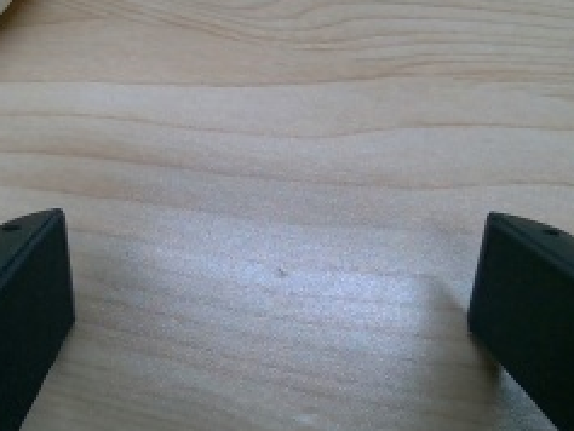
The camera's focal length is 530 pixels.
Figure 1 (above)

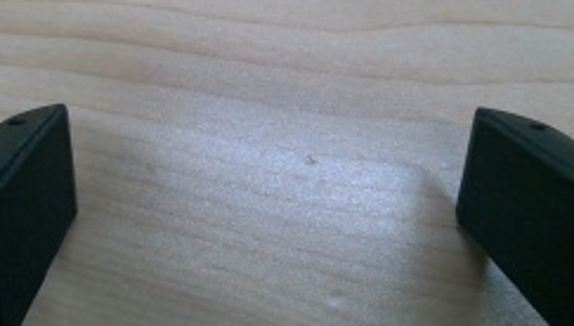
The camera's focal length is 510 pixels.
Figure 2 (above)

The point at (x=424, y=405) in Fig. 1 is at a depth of 9.8 cm.
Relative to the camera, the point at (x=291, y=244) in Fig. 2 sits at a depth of 10.2 cm.
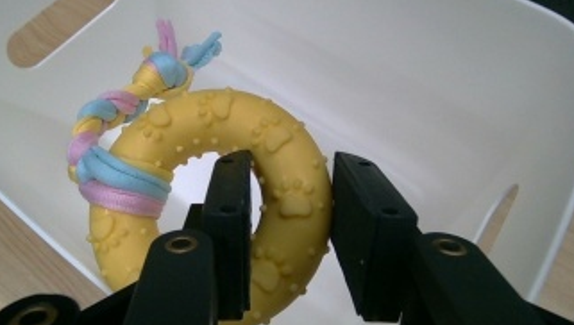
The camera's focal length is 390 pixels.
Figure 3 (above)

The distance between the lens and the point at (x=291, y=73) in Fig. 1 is 13.3 cm.
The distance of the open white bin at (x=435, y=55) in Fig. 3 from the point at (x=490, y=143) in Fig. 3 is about 5.6 cm.
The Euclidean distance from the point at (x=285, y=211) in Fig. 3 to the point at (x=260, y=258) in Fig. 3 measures 1.3 cm.
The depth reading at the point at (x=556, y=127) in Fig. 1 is 13.4 cm.
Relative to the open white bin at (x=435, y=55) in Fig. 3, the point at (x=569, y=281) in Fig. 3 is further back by 5.4 cm.
